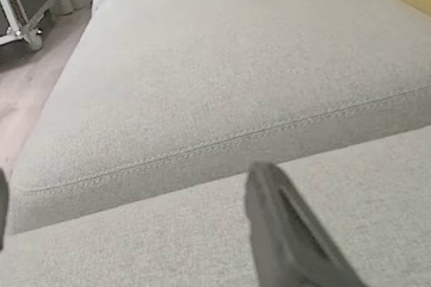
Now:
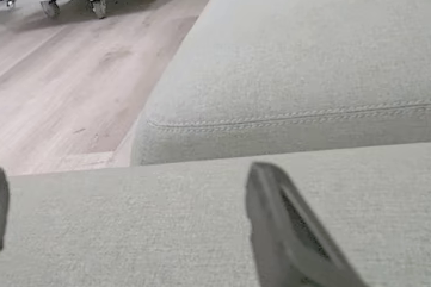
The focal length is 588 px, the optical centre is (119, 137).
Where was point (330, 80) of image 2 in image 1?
[168, 124]
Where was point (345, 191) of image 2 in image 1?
[165, 237]
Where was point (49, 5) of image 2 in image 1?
out of view
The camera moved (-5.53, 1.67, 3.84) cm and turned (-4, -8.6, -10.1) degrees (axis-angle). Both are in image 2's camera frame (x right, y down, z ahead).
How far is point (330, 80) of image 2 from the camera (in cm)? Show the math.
In image 1: (168, 124)
Lens distortion: small
Corrected for the turn = (168, 124) rotated by (4, 8.6, 10.1) degrees = (264, 99)
Disparity in x = 264 - 330 = -66 px
Pixels from centre = 264 - 119 = 145 px
Depth = (focal length × move right - pixels from centre × move ahead) / disparity = (588 × (-5.53) - 145 × 3.84) / (-66) = (-3251.64 - 556.8) / (-66) = -3808.44 / (-66) = 57.7 cm
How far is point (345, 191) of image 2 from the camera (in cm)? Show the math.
In image 1: (165, 237)
Lens distortion: small
Corrected for the turn = (165, 237) rotated by (4, 8.6, 10.1) degrees = (239, 211)
Disparity in x = 239 - 345 = -106 px
Pixels from centre = 239 - 119 = 120 px
Depth = (focal length × move right - pixels from centre × move ahead) / disparity = (588 × (-5.53) - 120 × 3.84) / (-106) = (-3251.64 - 460.8) / (-106) = -3712.44 / (-106) = 35.0 cm
